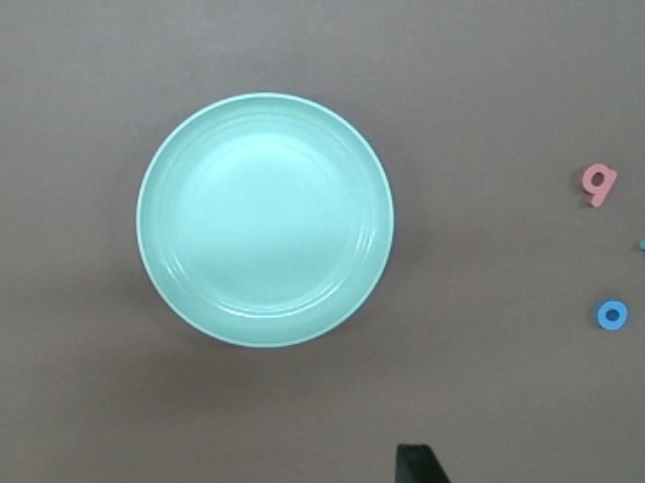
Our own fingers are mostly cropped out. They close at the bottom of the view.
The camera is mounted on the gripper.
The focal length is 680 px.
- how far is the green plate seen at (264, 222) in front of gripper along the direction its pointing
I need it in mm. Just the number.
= 380
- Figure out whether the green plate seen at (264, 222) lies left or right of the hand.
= right
